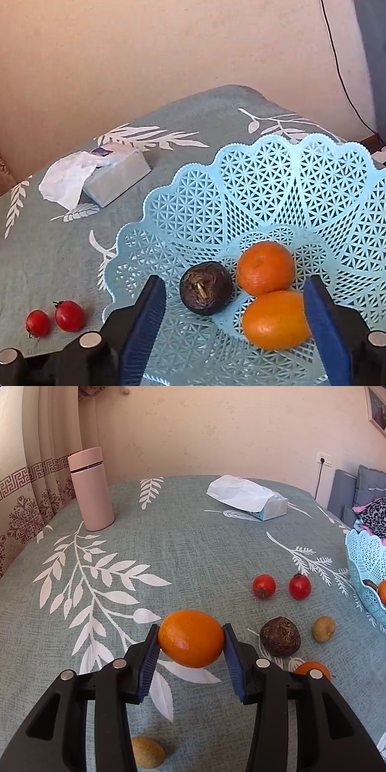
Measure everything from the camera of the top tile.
Q: Please check if the dark fruit seen at (206, 287)'s width goes beyond 2 in.
[A] No
[B] Yes
A: [A] No
Q: distance the tangerine seen at (265, 268) and the orange seen at (274, 320)
[A] 1.5 in
[B] 2.9 in
[C] 5.5 in
A: [A] 1.5 in
Q: What's nearer the camera in this picture, the light blue lattice basket seen at (284, 179) or the tangerine seen at (265, 268)?
[A] the tangerine
[B] the light blue lattice basket
A: [A] the tangerine
Q: I'm wondering how far the light blue lattice basket seen at (284, 179) is from the dark fruit seen at (206, 287).
[A] 8.5 in
[B] 4.6 in
A: [B] 4.6 in
